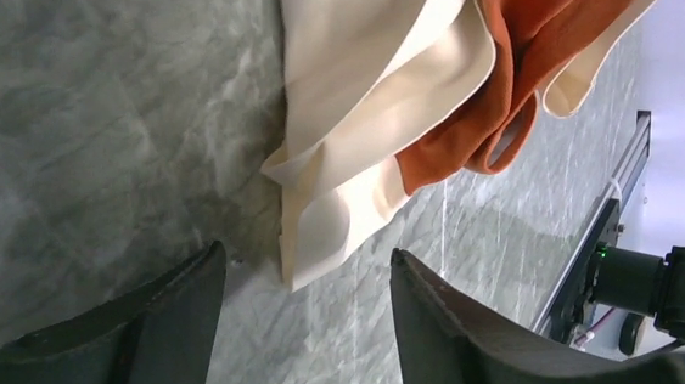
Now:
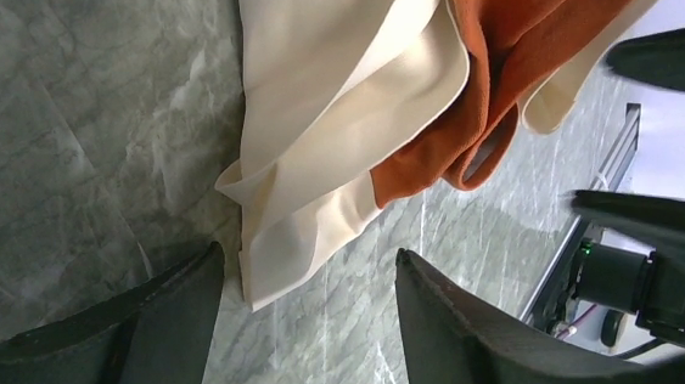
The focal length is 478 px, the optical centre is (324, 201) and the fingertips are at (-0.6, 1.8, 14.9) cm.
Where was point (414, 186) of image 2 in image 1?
[440, 172]
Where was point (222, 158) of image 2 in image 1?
[264, 147]
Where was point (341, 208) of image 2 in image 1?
[371, 196]
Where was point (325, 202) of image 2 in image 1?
[357, 189]
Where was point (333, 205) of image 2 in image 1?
[364, 193]
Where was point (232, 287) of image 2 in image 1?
[273, 269]
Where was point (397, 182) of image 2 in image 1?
[424, 170]
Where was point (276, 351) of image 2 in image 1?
[311, 334]
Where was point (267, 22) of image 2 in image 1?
[308, 20]
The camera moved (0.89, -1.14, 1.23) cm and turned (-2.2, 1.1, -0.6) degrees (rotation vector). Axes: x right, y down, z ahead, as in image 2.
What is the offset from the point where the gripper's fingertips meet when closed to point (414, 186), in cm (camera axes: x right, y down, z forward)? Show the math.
Same point in image 1: (440, 172)
Lens distortion: small
With the camera's turn undone = (440, 172) rotated by (2.2, -1.1, 0.6) degrees = (431, 155)
Shift in y = 155 − 186 = -31 px
Pixels from centre = 155 − 201 = -46 px
Depth = (focal length × move down − pixels from centre × move ahead) ÷ shift = (478 × (-1.14) − (-46) × 1.23) ÷ (-31) = (-544.92 − (-56.58)) ÷ (-31) = -488.34 ÷ (-31) = 15.8 cm
Right of the camera = (x − centre x) × depth ÷ focal length = (414 − 324) × 15.8 ÷ 478 = 3.0 cm
Down from the camera = (y − centre y) × depth ÷ focal length = (186 − 201) × 15.8 ÷ 478 = -0.5 cm
Offset = (right, down, depth) − fingertips = (3.0, -0.5, 15.8) − (-0.6, 1.8, 14.9) = (3.6, -2.3, 0.9) cm
Between the fingers? no
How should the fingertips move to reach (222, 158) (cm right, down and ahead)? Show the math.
Same point in image 1: (264, 147)
Lens distortion: small
With the camera's turn undone = (264, 147) rotated by (2.2, -1.1, 0.6) degrees = (255, 127)
Shift in x = 255 − 222 = 33 px
Pixels from centre = 255 − 324 = -69 px
Depth = (focal length × move right − pixels from centre × move ahead) ÷ shift = (478 × 0.89 − (-69) × 1.23) ÷ 33 = (425.42 − (-84.87)) ÷ 33 = 510.29 ÷ 33 = 15.5 cm
Right of the camera = (x − centre x) × depth ÷ focal length = (222 − 324) × 15.5 ÷ 478 = -3.3 cm
Down from the camera = (y − centre y) × depth ÷ focal length = (158 − 201) × 15.5 ÷ 478 = -1.4 cm
Offset = (right, down, depth) − fingertips = (-3.3, -1.4, 15.5) − (-0.6, 1.8, 14.9) = (-2.7, -3.2, 0.6) cm
Between the fingers? no
